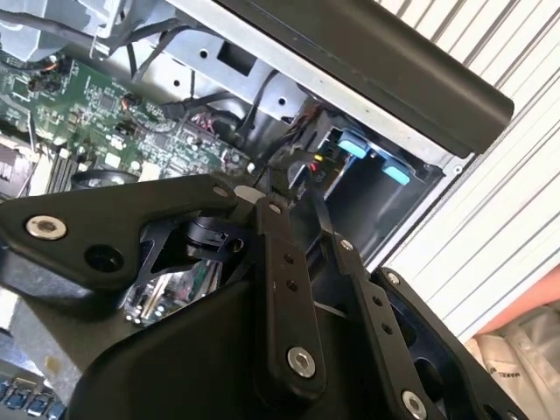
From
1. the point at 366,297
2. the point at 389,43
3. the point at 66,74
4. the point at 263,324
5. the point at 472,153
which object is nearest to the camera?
the point at 263,324

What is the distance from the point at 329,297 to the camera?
103 millimetres

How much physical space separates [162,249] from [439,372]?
0.270 ft

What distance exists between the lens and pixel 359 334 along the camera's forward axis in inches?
3.19

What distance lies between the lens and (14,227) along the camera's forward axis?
2.47 inches

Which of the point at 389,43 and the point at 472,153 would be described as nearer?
the point at 389,43

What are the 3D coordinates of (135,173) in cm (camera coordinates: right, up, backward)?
(-14.8, 3.7, -35.5)

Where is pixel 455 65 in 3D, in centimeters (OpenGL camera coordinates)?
(8.8, 7.2, -17.1)

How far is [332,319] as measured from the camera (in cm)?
8.7

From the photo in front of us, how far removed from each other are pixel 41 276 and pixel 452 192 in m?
0.394

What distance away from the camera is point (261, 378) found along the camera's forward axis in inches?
2.43

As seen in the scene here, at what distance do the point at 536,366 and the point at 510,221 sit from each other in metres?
0.324

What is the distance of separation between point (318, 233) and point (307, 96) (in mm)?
143

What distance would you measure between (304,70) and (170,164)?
0.220m

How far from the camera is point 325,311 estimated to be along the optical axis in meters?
0.089

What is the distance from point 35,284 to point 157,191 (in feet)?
0.126

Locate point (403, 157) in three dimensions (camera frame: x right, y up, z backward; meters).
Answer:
(0.073, 0.030, -0.201)

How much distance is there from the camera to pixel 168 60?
0.316m

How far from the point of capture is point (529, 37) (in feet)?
1.004

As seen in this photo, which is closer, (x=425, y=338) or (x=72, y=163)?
(x=425, y=338)

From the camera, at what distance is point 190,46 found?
9.00 inches

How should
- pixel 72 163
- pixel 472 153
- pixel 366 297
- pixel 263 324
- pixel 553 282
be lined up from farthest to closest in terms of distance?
pixel 553 282, pixel 72 163, pixel 472 153, pixel 366 297, pixel 263 324

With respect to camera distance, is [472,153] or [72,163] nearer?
[472,153]
